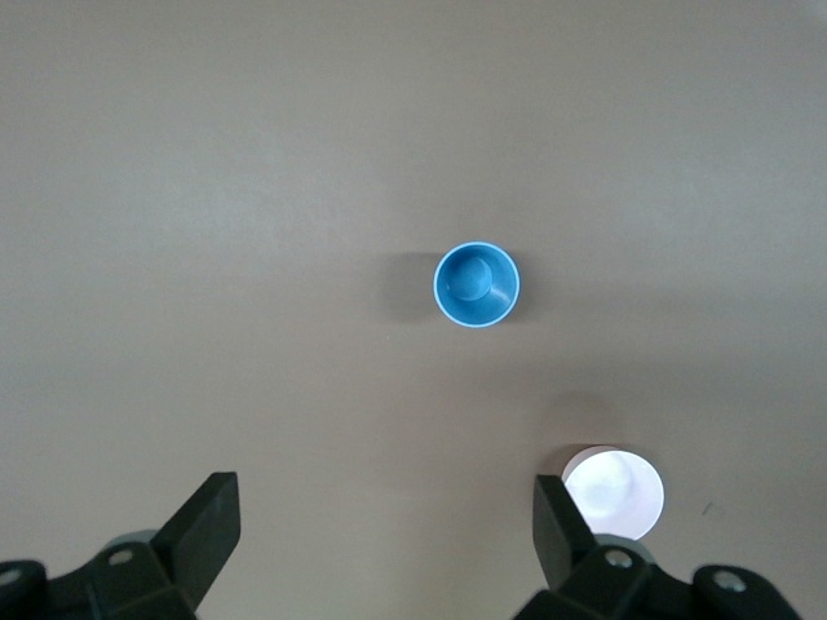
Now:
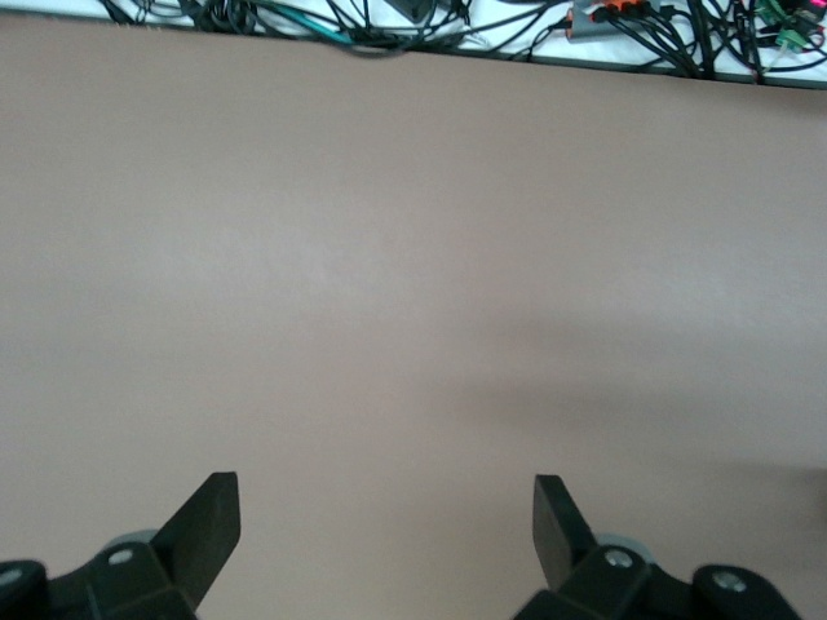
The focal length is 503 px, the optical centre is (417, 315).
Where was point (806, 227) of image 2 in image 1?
[762, 64]
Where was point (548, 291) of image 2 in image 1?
[506, 153]
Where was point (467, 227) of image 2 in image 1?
[419, 95]
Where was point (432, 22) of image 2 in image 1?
out of view
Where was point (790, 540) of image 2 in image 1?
[754, 379]
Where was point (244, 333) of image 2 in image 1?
[207, 225]
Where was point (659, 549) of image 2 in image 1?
[632, 400]
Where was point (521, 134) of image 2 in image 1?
out of view
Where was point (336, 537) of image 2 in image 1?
[320, 418]
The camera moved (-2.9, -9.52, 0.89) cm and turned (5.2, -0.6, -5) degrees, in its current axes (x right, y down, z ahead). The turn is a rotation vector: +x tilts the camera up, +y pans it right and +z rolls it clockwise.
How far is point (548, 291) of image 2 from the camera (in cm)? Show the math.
Match in image 1: (506, 153)
Lens distortion: small
Without the rotation = (506, 153) rotated by (-5.2, 0.6, 5) degrees = (521, 210)
Disparity in y = 210 - 291 = -81 px
Pixels from centre = 210 - 315 = -105 px
Depth = (focal length × move down - pixels from centre × move ahead) / disparity = (503 × (-9.52) - (-105) × 0.89) / (-81) = (-4788.56 - (-93.45)) / (-81) = -4695.11 / (-81) = 58.0 cm
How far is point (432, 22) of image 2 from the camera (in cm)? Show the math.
Match in image 1: out of view, so can't triangulate
Depth ≈ 56.3 cm
